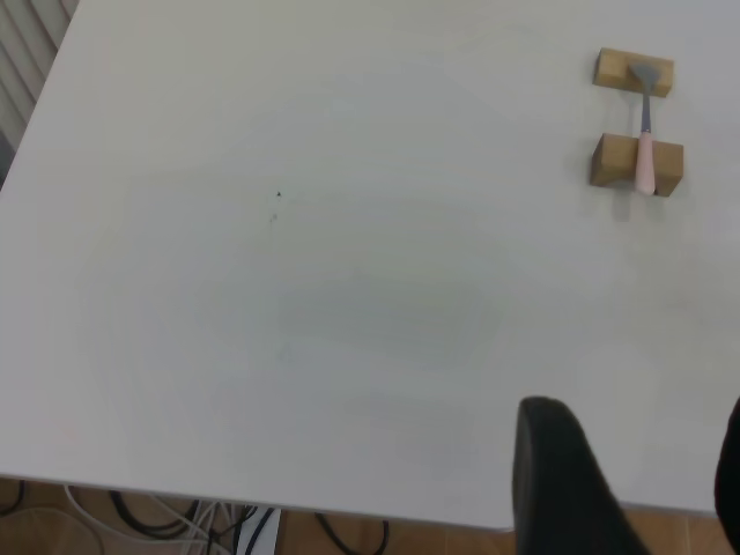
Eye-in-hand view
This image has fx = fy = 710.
How far does the camera sit from the point at <160, 137>? Answer: 0.583 m.
Depth-wise, the point at <424, 515> or the point at <393, 150>: which comes first? Answer: The point at <424, 515>.
distance from the point at <404, 165> to the point at <495, 263>? Answer: 0.111 m.
What distance separates the point at <404, 165> from the camera? Answer: 0.571 m.
Quick one: depth of the point at <495, 263>? Answer: 0.534 m.
How far does the point at <59, 342> lie from the point of view of this shot? Answer: 0.508 m.
Taking depth into account, what's the distance between the point at <424, 515> and the point at <59, 342>? Answer: 0.282 m.
